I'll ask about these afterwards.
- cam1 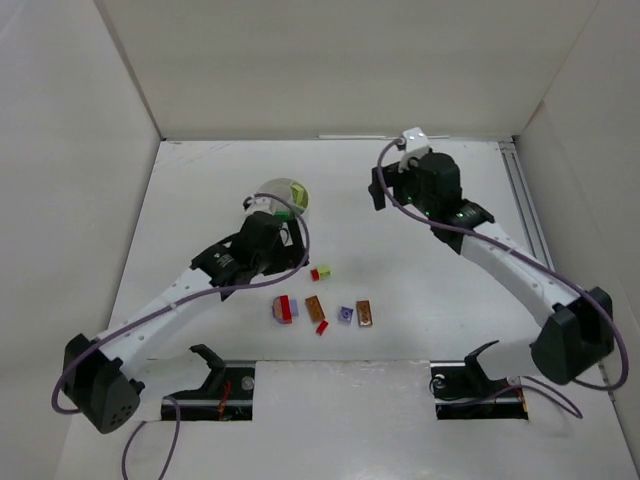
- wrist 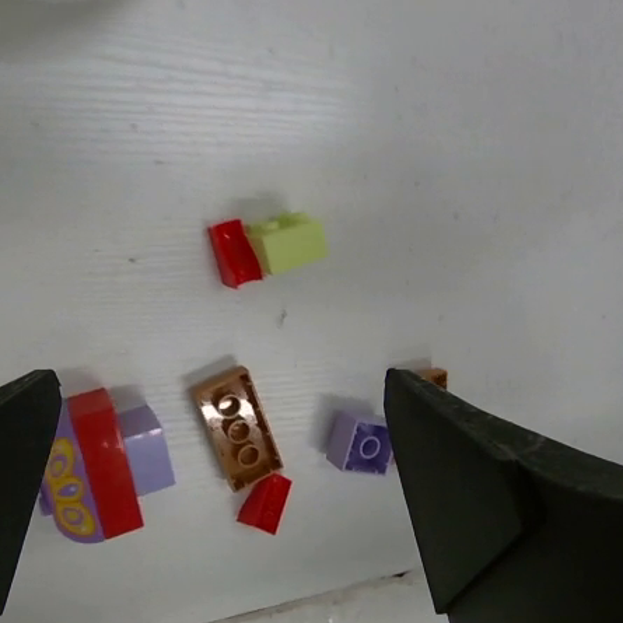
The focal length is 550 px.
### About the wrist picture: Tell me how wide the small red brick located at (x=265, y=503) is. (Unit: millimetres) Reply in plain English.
The width across the small red brick located at (x=265, y=503) works out to 21 mm.

